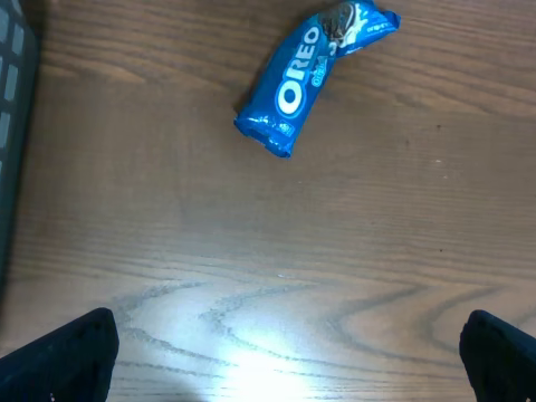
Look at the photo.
in-plane offset from the gripper's centerline to the blue Oreo pack (cm; count right and down as positive) = (4.4, -6.7)
the blue Oreo pack ahead of fingertips along the tool axis (cm) = 28.0
